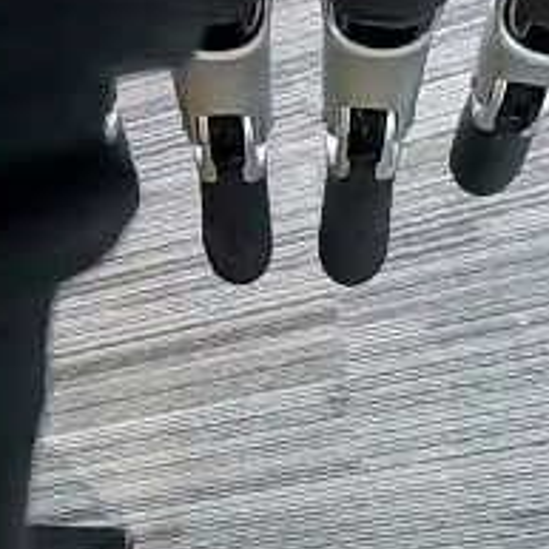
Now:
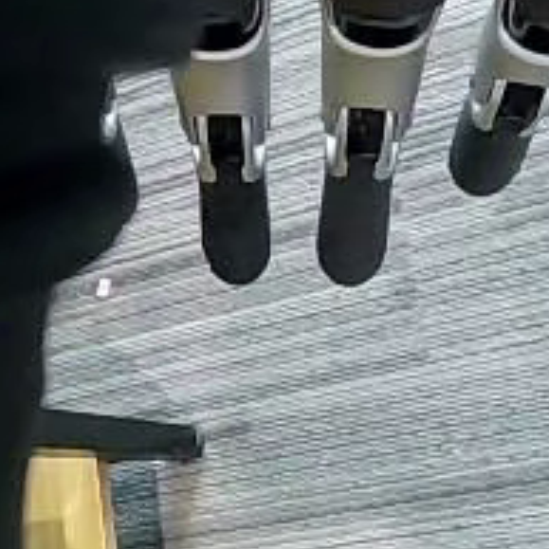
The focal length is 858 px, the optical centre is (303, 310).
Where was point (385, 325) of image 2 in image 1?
[319, 433]
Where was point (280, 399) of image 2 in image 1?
[212, 504]
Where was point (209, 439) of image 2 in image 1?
[138, 541]
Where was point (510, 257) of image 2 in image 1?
[442, 371]
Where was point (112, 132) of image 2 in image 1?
on the gripper
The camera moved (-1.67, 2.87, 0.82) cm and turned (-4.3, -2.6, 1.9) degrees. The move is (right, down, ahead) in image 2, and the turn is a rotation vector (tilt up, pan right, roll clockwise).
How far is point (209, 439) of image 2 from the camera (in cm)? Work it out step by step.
In image 1: (138, 541)
Lens distortion: small
Without the rotation = (138, 541) rotated by (4.3, 2.6, -1.9) degrees = (187, 476)
Disparity in y = 476 - 439 = 37 px
Pixels from centre = 476 - 310 = 166 px
Depth = (focal length * move down - pixels from centre * move ahead) / disparity = (858 * 2.87 - 166 * 0.82) / 37 = (2462.46 - 136.12) / 37 = 2326.34 / 37 = 62.9 cm
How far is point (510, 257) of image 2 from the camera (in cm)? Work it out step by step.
In image 1: (442, 371)
Lens distortion: small
Without the rotation = (442, 371) rotated by (4.3, 2.6, -1.9) degrees = (483, 301)
Disparity in y = 301 - 257 = 44 px
Pixels from centre = 301 - 310 = -9 px
Depth = (focal length * move down - pixels from centre * move ahead) / disparity = (858 * 2.87 - (-9) * 0.82) / 44 = (2462.46 - (-7.38)) / 44 = 2469.84 / 44 = 56.1 cm
